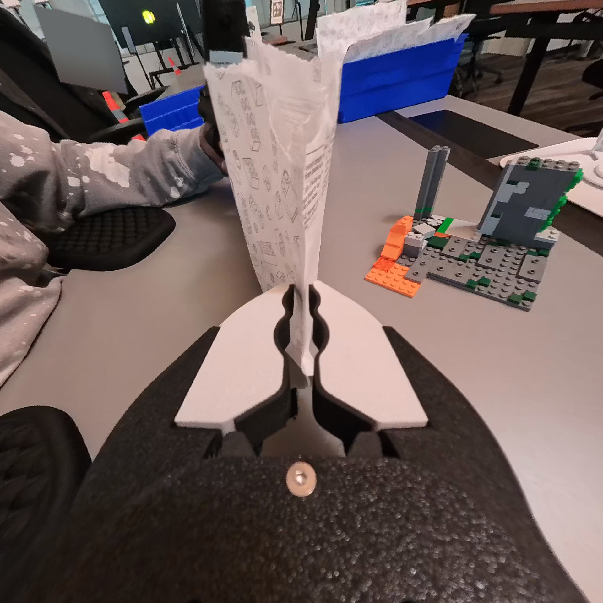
<question>What's the camera's distance to the surface at x=398, y=415? Use a full sentence.</question>
<answer>The depth of the surface at x=398, y=415 is 6.5 cm.</answer>
<question>What's the camera's distance to the surface at x=223, y=19? Use a full sentence.</question>
<answer>The depth of the surface at x=223, y=19 is 26.4 cm.</answer>
<question>What's the camera's distance to the surface at x=479, y=47? Use a full sentence.</question>
<answer>The depth of the surface at x=479, y=47 is 292.0 cm.</answer>
<question>What's the camera's distance to the surface at x=484, y=201? Use a full sentence.</question>
<answer>The depth of the surface at x=484, y=201 is 30.9 cm.</answer>
<question>What's the camera's distance to the surface at x=489, y=508? Use a full sentence.</question>
<answer>The depth of the surface at x=489, y=508 is 4.9 cm.</answer>
<question>What's the camera's distance to the surface at x=90, y=122? Use a full sentence.</question>
<answer>The depth of the surface at x=90, y=122 is 97.0 cm.</answer>
